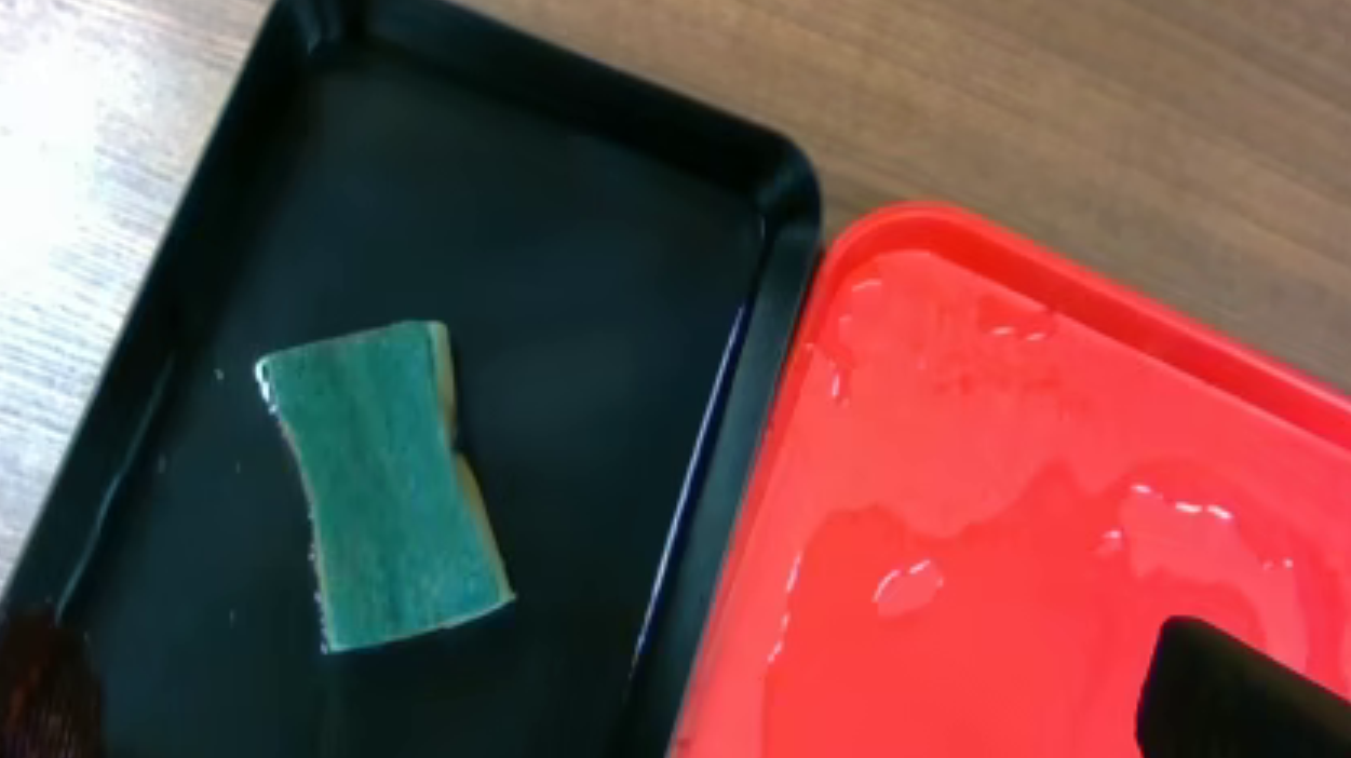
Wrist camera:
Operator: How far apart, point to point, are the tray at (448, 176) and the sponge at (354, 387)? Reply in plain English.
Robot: 0.086 m or so.
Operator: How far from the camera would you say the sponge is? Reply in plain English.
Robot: Roughly 0.312 m.
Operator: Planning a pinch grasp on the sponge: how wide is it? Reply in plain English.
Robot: Looks like 0.046 m.
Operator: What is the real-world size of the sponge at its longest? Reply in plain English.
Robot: 0.089 m.
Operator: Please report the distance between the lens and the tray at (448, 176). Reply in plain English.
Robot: Somewhere near 0.360 m.
